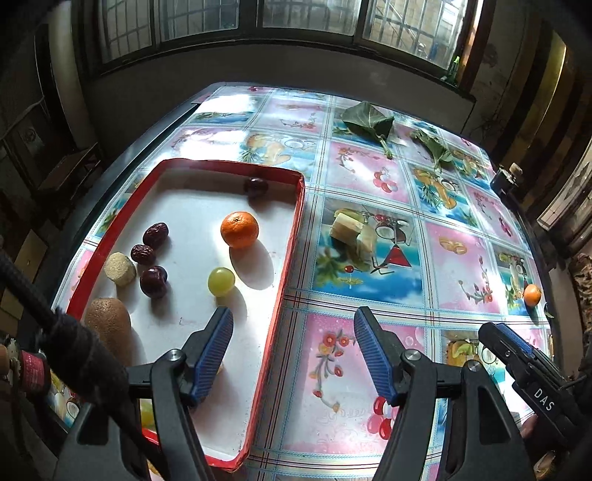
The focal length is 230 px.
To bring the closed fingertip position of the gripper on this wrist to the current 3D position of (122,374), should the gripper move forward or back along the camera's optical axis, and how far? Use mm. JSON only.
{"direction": "back", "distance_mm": 73}

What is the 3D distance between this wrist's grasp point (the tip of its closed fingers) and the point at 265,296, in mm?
73

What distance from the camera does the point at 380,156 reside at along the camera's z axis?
1.154 feet

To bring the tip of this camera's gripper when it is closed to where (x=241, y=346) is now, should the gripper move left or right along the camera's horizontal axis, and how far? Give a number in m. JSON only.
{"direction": "left", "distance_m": 0.043}

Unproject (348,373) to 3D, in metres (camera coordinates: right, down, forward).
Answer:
(0.046, 0.104, 0.169)

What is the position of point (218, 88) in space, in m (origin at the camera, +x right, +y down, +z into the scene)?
(-0.198, -0.425, 0.467)

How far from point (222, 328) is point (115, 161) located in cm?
40.3

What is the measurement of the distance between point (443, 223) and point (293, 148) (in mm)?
257

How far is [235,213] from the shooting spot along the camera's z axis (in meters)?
0.208

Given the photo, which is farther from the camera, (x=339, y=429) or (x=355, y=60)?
(x=355, y=60)

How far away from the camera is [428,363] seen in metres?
0.068

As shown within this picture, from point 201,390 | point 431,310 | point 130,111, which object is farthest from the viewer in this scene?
point 130,111

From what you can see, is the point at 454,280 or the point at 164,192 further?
the point at 164,192

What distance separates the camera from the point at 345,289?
213 mm

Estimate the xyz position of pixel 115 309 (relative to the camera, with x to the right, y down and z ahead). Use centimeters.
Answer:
(-14.9, 4.9, 14.4)

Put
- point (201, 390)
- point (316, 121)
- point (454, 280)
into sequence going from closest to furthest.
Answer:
point (201, 390), point (454, 280), point (316, 121)

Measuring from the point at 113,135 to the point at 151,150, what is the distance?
158.3 centimetres

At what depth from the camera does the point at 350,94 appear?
3.296 feet

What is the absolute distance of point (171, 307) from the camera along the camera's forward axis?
0.599ft

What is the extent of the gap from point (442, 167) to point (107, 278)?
0.578m

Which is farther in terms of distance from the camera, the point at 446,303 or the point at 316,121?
the point at 316,121

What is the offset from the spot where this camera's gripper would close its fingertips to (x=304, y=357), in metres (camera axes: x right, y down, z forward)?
(0.009, 0.054, 0.044)

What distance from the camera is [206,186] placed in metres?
0.269

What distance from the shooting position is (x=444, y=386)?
61 mm

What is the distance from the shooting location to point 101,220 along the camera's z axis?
234 millimetres

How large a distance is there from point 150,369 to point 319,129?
431mm

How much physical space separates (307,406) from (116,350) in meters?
0.162
